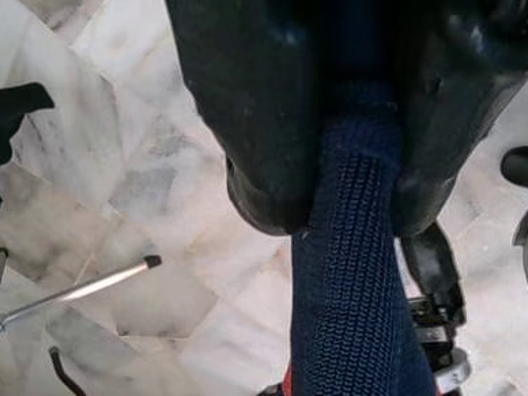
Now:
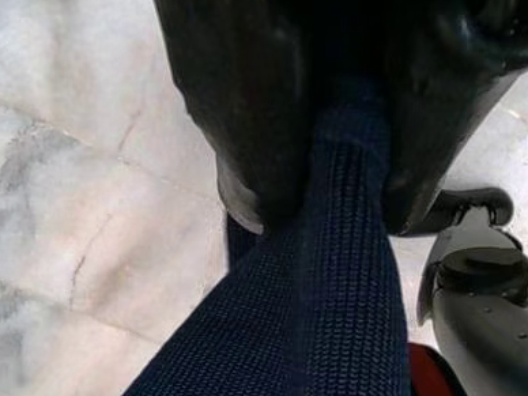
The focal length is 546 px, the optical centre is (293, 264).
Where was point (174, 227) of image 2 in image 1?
hidden
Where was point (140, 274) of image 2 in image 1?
hidden
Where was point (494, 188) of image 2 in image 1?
out of view
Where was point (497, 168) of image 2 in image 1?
out of view
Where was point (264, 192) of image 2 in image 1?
on the gripper
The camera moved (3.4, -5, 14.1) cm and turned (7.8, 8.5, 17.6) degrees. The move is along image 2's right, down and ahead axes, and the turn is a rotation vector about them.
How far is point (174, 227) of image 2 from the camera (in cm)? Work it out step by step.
In image 1: hidden, so can't triangulate
Depth by eye ≈ 78.8 cm
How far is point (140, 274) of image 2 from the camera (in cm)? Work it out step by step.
In image 1: hidden, so can't triangulate
Depth by eye ≈ 81.5 cm
